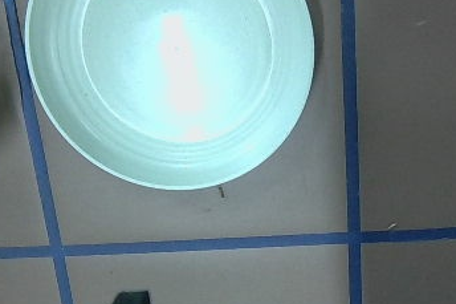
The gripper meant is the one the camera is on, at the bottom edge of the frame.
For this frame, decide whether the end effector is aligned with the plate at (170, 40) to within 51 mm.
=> No.
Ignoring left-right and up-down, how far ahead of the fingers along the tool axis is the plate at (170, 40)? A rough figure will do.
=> 12 in.
